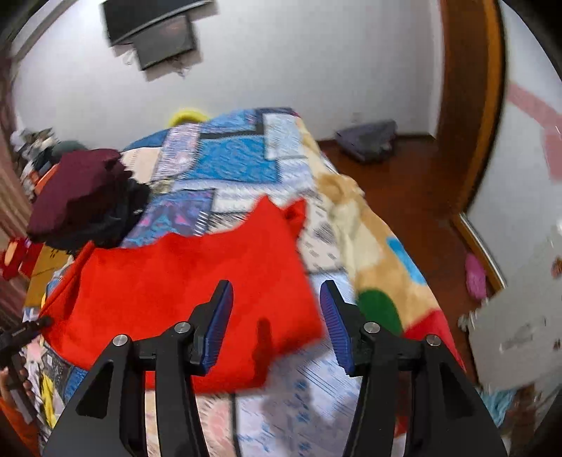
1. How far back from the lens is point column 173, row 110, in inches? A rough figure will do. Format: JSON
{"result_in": 47}
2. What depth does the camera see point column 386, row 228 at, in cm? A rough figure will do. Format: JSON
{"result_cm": 34}
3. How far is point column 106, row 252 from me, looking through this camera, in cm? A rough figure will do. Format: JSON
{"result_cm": 34}
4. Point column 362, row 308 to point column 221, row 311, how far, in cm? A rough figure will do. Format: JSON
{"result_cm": 18}
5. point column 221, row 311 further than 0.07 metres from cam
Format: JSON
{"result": true}
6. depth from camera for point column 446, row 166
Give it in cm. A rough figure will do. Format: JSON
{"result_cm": 127}
